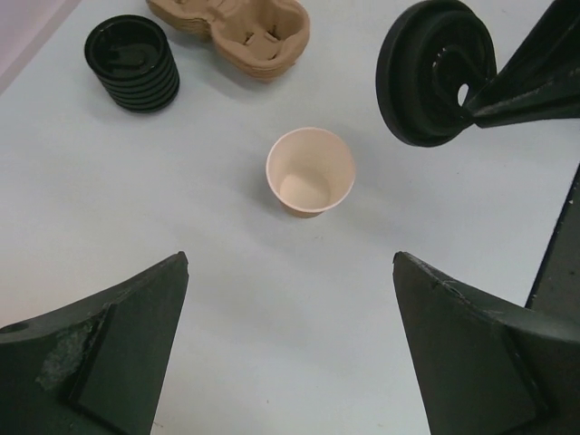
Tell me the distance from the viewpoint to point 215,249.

About 0.416 m.

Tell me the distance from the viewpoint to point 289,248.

About 0.419 m.

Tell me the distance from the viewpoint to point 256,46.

About 0.453 m.

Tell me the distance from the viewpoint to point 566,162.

About 0.458 m.

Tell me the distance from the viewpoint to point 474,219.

About 0.436 m.

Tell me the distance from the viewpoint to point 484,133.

About 0.463 m.

